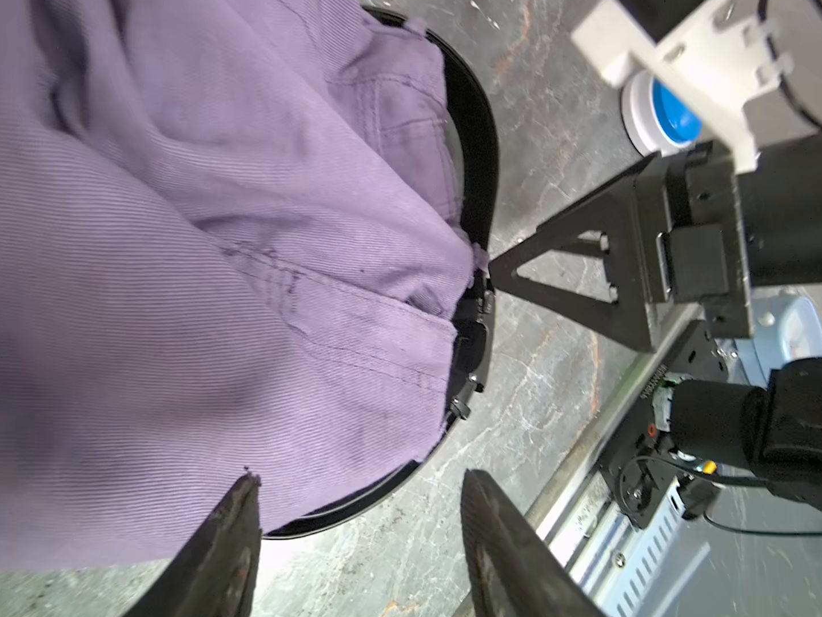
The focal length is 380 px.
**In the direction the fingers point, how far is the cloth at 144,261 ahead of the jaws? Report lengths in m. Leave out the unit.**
0.069

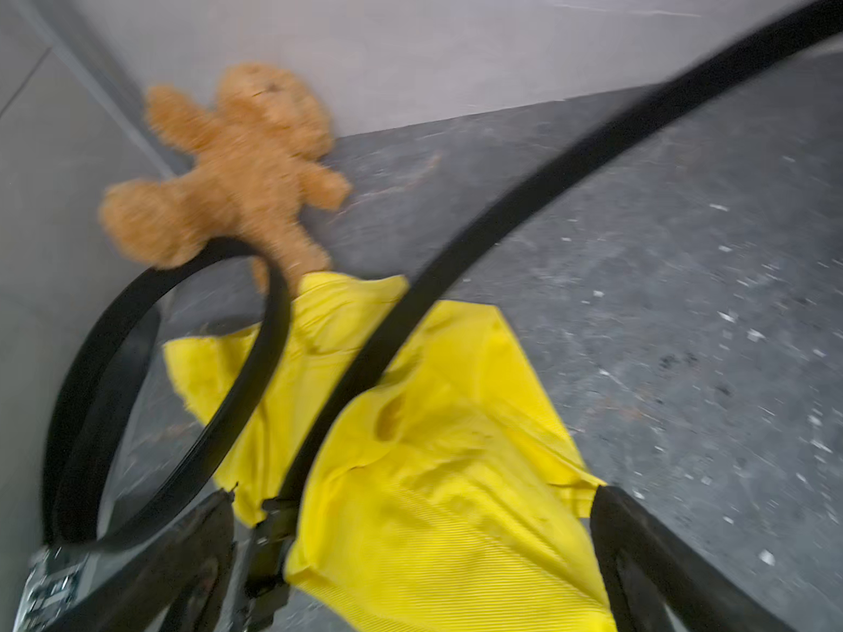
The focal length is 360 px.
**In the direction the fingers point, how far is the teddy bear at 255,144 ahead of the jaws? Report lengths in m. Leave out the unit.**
0.383

